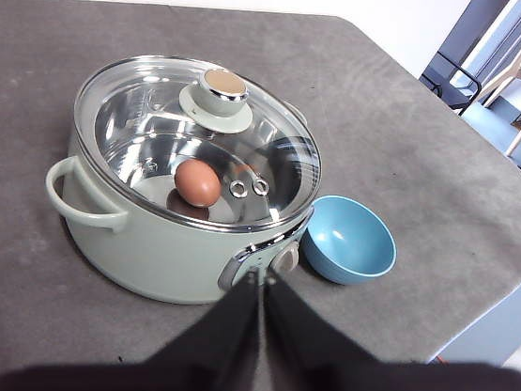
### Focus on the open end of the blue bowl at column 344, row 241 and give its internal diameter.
Roughly 115 mm

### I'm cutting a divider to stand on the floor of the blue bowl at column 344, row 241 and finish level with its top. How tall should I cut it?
Roughly 52 mm

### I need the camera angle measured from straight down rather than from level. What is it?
Roughly 48°

